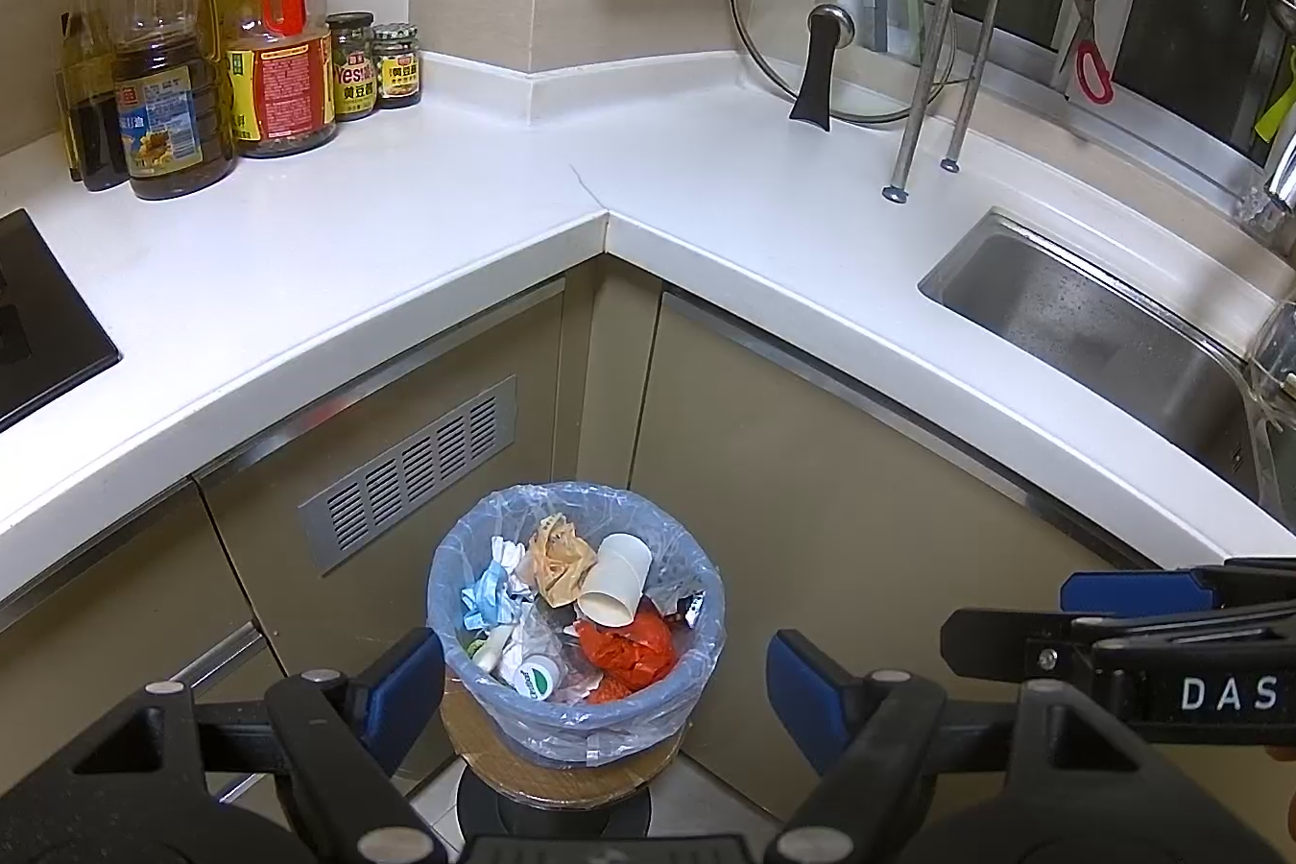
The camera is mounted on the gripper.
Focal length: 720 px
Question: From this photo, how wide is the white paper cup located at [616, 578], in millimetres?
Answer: about 50 millimetres

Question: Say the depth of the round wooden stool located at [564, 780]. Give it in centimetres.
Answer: about 62.5 centimetres

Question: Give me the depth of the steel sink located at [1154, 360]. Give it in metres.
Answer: about 0.630 metres

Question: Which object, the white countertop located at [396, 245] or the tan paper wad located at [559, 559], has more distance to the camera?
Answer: the tan paper wad

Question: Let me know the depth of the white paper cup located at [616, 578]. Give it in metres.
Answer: about 0.599 metres

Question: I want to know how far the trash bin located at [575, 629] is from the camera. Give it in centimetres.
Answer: about 57.2 centimetres

